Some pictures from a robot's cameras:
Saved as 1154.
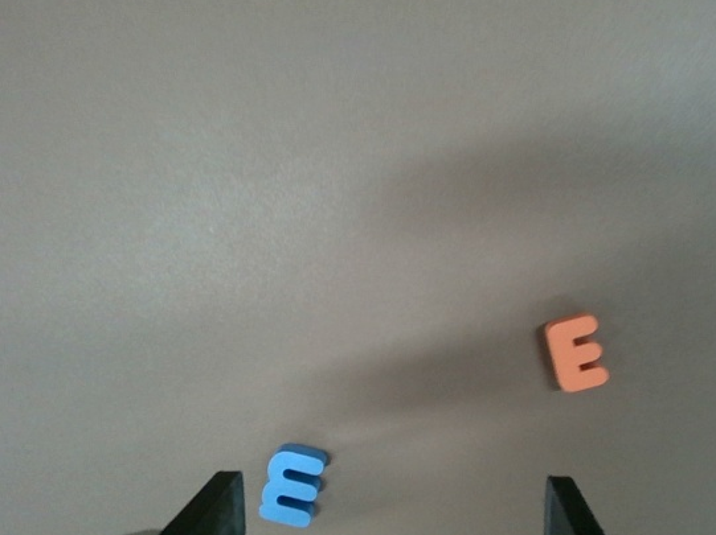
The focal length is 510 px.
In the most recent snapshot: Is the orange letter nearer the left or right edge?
right
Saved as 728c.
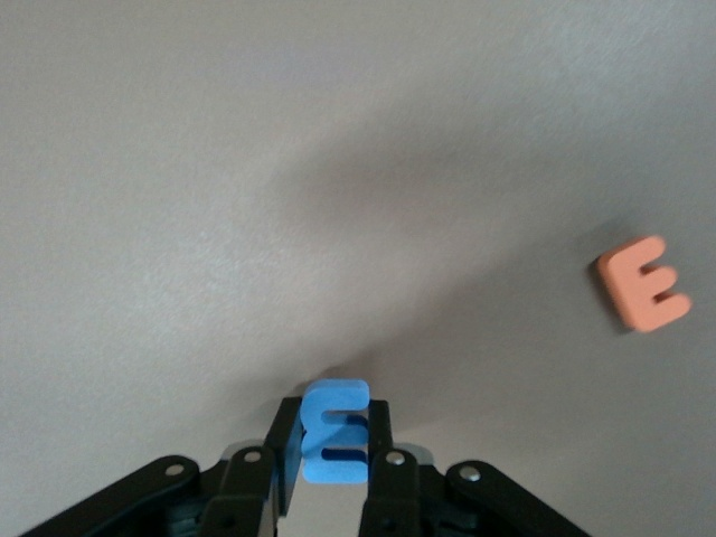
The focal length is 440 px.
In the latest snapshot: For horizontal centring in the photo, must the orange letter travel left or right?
left
